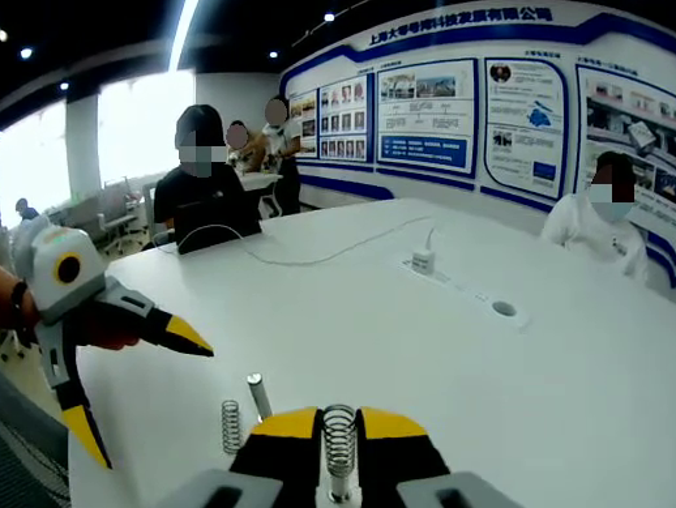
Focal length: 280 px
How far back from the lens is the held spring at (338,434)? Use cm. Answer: 10.8
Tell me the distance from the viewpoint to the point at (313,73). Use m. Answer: 3.471
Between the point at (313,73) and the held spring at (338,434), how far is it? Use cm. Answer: 438.8
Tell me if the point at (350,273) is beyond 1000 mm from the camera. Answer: no
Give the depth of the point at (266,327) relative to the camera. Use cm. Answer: 34.1
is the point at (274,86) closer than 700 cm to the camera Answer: yes
